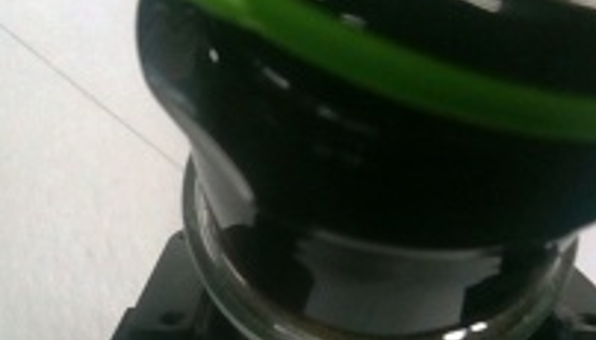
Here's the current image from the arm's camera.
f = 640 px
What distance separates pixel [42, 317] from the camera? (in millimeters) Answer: ~198 millimeters
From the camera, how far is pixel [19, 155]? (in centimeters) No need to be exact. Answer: ~24 centimeters
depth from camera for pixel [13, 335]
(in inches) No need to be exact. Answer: ~8 inches
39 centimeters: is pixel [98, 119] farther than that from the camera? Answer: No
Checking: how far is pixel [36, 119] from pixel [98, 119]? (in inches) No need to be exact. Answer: ~1 inch
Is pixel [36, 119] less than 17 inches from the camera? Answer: Yes
